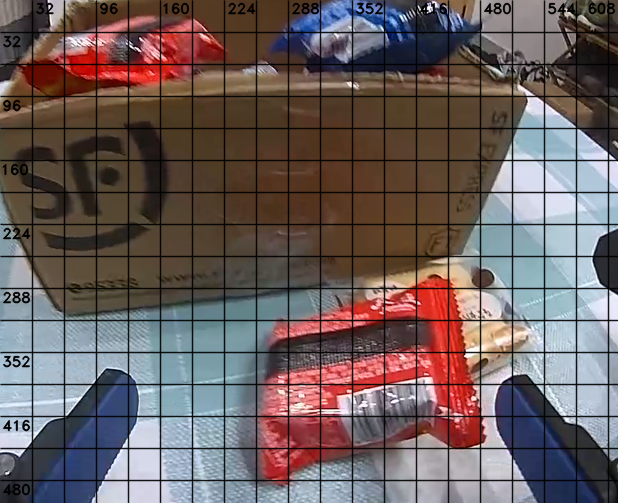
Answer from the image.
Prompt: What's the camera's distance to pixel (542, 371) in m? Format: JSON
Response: {"answer_m": 0.222}

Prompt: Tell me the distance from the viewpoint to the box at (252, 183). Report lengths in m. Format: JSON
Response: {"answer_m": 0.191}

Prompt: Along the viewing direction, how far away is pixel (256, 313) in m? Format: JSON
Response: {"answer_m": 0.251}

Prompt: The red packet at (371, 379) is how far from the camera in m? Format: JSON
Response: {"answer_m": 0.173}

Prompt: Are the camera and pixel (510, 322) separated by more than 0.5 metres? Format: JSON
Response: {"answer": false}

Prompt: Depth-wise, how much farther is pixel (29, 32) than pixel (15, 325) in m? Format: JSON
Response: {"answer_m": 1.515}

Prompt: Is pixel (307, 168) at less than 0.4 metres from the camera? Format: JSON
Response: {"answer": true}

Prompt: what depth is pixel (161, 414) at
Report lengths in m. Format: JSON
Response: {"answer_m": 0.202}

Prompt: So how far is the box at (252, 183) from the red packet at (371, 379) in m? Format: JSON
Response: {"answer_m": 0.100}

